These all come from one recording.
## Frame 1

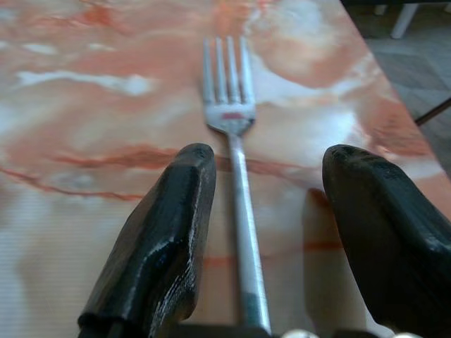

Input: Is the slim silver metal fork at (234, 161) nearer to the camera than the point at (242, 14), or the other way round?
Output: The nearer one is the slim silver metal fork at (234, 161).
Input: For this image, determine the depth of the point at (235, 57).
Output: I'd say 5.9 in.
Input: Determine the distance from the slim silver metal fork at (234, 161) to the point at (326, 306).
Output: About 2.2 in, straight-line.
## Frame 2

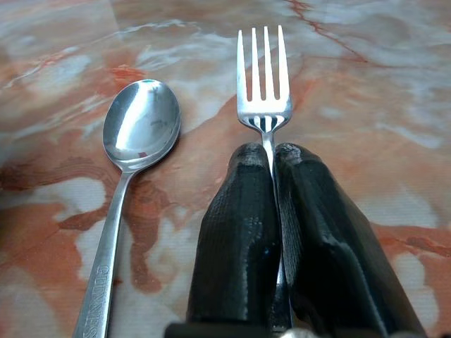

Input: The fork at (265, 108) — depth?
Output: Around 5.3 in.
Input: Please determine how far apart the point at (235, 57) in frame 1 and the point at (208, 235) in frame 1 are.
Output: That's roughly 3.8 in.
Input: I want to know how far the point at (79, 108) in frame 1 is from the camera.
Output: Somewhere near 5.2 in.
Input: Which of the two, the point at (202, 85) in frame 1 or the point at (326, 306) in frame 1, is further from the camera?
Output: I think the point at (202, 85) in frame 1.
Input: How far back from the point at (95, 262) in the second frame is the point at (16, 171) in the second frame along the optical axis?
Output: It's 1.6 in deeper.
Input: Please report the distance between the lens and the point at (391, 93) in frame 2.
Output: Looks like 6.6 in.
